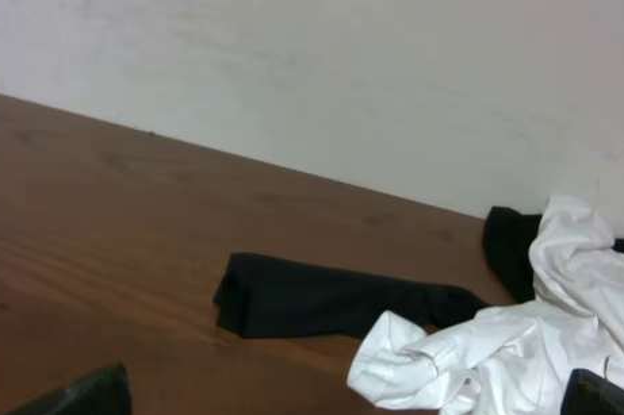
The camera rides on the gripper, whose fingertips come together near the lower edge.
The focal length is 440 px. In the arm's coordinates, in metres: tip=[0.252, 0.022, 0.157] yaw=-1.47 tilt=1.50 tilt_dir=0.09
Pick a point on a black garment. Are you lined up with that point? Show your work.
Black garment: pixel (325, 298)
Going straight down, the gripper lands: below the image
Error right in the image: about 0.005 m
Error up in the image: about 0.227 m
Image right, in the arm's axes = (cos(yaw), sin(yaw)) = (cos(-1.47), sin(-1.47)) = (0.101, -0.995)
Image up, in the arm's axes = (-sin(yaw), cos(yaw)) = (0.995, 0.101)
Move = error right * image right + error up * image up = 0.005 * (0.101, -0.995) + 0.227 * (0.995, 0.101) = (0.226, 0.018) m
Goal = tip + move = (0.252, 0.022) + (0.226, 0.018) = (0.478, 0.040) m
Length of the move = sqrt(0.226^2 + 0.018^2) = 0.227 m
Lined up (within 0.02 m)? 0.227 >= 0.02, so no
